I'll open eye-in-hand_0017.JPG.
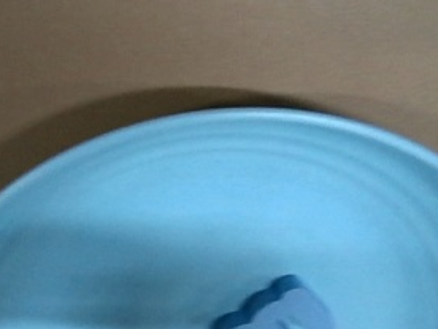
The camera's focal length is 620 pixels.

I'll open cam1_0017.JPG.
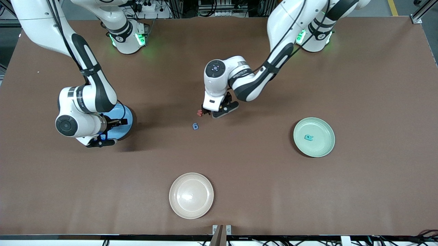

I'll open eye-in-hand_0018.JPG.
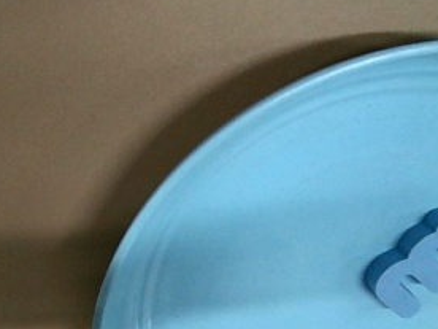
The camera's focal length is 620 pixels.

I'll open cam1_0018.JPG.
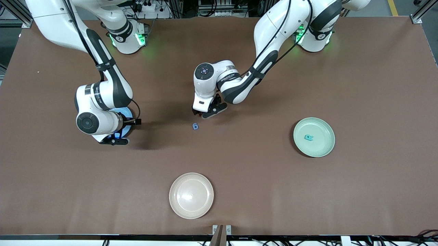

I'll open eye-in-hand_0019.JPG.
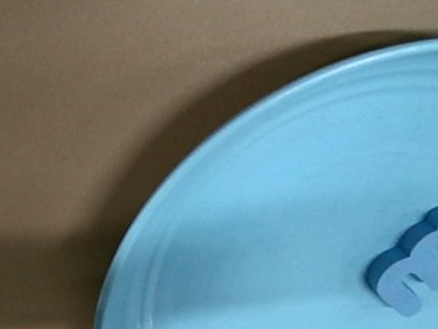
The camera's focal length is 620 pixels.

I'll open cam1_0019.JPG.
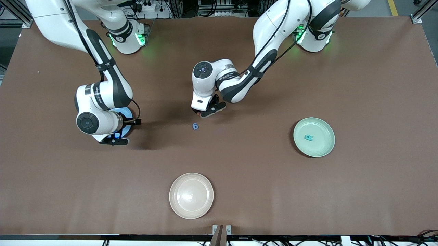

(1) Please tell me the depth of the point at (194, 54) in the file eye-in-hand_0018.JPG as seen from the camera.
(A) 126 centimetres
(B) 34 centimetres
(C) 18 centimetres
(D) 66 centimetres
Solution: C
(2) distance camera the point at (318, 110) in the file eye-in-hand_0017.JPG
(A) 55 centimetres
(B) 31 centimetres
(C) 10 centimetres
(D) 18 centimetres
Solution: D
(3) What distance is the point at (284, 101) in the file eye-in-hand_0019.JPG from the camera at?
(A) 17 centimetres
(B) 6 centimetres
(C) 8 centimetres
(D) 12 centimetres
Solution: A
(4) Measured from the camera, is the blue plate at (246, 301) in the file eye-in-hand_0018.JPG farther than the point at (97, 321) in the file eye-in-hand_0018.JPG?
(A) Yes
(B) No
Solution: A
